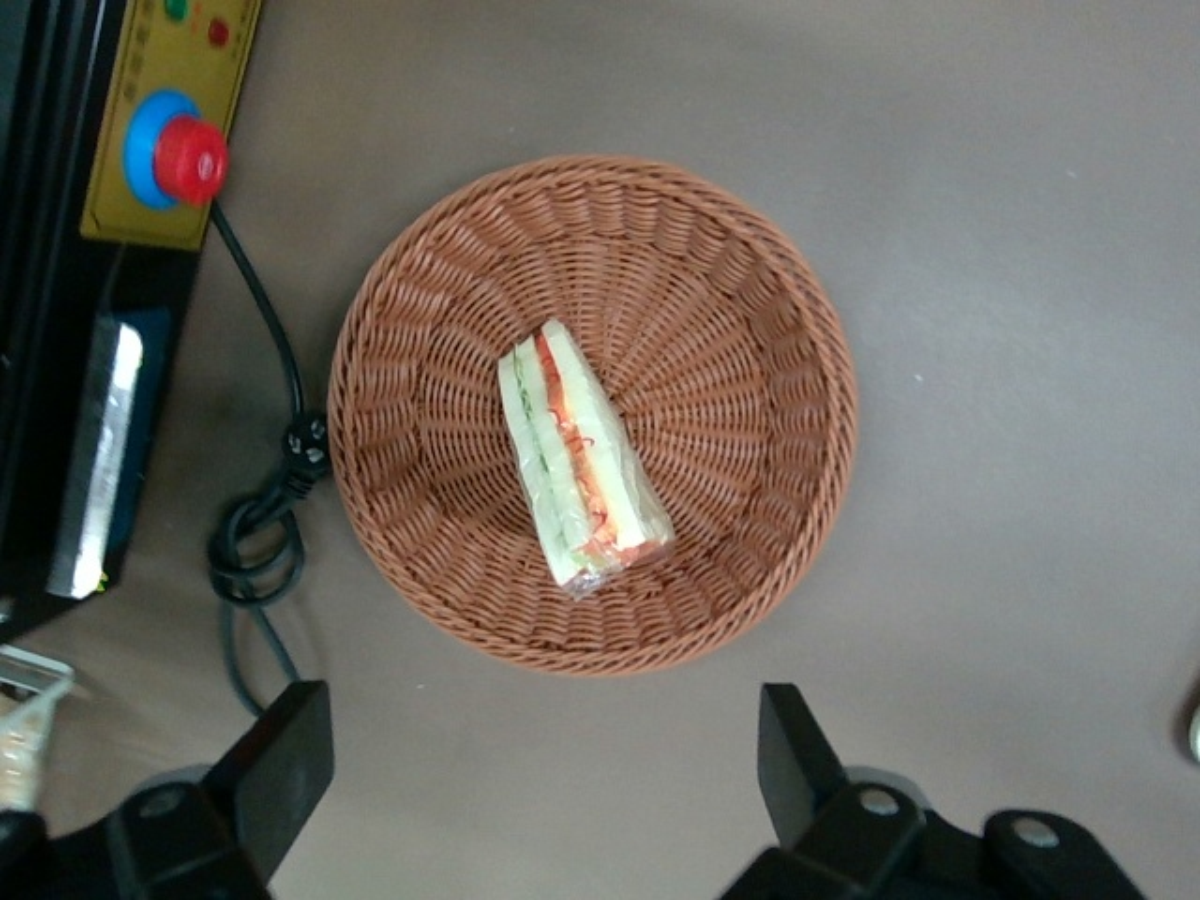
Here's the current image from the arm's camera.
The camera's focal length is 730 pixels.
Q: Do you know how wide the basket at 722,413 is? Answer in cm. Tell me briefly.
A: 29 centimeters wide.
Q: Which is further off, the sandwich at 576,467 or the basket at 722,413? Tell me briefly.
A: The basket is further.
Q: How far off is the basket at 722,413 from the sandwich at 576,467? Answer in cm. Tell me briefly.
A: Roughly 12 centimeters.
